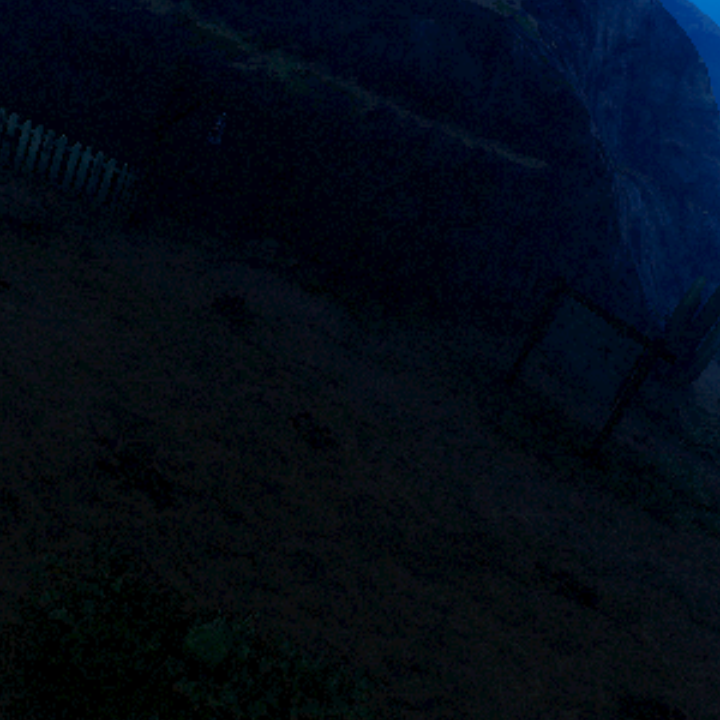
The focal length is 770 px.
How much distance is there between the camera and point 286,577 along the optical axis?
6471mm

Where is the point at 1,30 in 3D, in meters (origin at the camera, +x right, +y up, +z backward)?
(-8.03, 7.35, -16.80)

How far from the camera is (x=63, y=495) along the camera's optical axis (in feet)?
20.2

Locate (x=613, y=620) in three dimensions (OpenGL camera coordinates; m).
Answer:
(2.63, -2.73, -8.16)

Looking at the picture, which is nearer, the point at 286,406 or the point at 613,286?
the point at 286,406

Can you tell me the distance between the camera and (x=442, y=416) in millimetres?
11819

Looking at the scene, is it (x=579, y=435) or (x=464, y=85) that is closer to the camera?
(x=579, y=435)

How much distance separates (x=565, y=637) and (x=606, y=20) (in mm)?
29604

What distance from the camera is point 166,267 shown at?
40.1 ft

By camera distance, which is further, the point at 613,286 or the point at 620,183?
the point at 620,183

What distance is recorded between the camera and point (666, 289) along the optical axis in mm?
31464

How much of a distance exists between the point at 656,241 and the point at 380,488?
26697mm

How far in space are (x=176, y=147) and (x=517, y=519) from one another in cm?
1042

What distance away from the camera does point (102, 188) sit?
13647 mm

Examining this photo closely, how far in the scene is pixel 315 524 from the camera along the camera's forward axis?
24.5 ft

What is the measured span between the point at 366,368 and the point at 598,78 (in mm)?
23929

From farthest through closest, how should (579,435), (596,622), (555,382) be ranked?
(555,382), (579,435), (596,622)

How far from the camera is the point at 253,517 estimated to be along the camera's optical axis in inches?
278

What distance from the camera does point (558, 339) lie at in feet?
46.1

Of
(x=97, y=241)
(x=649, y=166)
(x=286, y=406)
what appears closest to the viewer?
(x=286, y=406)

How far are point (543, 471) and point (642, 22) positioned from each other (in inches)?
1175

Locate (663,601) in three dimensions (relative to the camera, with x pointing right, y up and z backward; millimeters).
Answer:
(3510, -2815, -9118)

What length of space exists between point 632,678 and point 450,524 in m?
2.34
